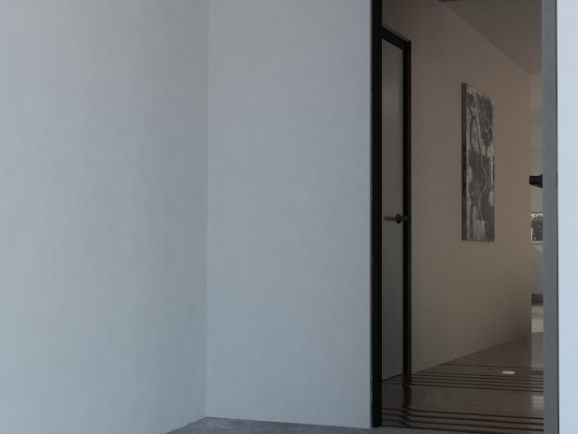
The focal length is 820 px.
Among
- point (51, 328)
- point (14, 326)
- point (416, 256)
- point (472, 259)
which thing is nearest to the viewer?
point (14, 326)

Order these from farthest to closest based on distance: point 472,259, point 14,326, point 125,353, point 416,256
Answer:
point 472,259
point 416,256
point 125,353
point 14,326

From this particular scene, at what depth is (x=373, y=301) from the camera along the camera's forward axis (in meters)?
3.50

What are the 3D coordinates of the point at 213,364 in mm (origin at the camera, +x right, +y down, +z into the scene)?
(-343, 668, 3724)

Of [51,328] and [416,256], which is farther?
[416,256]

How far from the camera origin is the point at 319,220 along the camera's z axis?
11.7 feet

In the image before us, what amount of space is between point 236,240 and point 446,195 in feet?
8.03

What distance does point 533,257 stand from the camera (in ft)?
43.0

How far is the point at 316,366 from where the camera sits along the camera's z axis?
3.55m

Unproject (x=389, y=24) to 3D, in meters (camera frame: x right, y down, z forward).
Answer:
(0.60, -1.14, 4.89)

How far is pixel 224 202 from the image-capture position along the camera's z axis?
3.74 metres

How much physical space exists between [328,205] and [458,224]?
2.63 metres

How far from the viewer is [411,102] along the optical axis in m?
5.18

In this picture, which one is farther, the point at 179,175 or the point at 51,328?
the point at 179,175

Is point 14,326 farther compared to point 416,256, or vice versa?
point 416,256

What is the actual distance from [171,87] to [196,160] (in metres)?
0.36

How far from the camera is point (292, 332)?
3.60 m

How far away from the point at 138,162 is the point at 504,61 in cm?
479

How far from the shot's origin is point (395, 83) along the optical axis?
5076 mm

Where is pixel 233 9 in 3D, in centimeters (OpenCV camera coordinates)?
(-25, -94, 377)

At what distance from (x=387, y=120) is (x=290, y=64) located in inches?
56.0

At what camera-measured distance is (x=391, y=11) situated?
4.93m

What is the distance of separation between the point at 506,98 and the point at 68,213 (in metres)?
5.24
